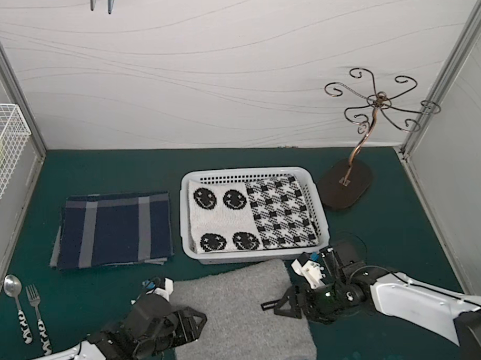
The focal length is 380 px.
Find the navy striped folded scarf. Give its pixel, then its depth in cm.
(94, 229), 101.3 cm
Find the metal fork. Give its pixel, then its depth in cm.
(33, 296), 91.9 cm
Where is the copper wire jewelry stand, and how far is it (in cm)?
(344, 184), 112.4 cm
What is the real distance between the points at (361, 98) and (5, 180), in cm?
79.1
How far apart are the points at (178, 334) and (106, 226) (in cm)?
38.6
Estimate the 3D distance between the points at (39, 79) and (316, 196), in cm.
80.7
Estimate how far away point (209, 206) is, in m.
0.973
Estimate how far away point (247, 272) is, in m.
0.909
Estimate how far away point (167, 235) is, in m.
1.010
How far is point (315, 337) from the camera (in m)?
0.839
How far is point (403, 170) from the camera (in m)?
1.201
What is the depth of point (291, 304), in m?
0.803
